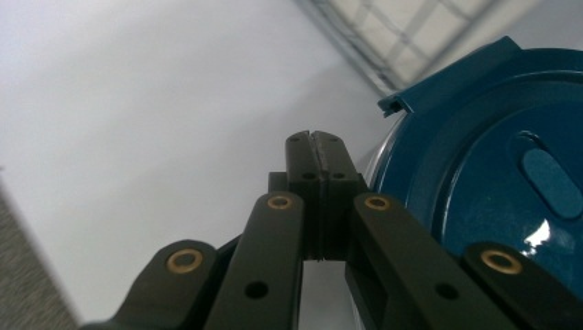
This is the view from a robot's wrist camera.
**Camera distance of pixel 195,30? Answer in cm.**
16.5

**Order pixel 329,204 and pixel 376,142 by distance to the camera: which is closest?**
pixel 329,204

**Please verify whether the lens is less than 31 cm from pixel 347,143.**
yes

**Can you tell how far pixel 411,37 is from the camera? Answer in cm.**
16.1

**Depth estimate for pixel 266,79, please. Answer in cm.**
16.3

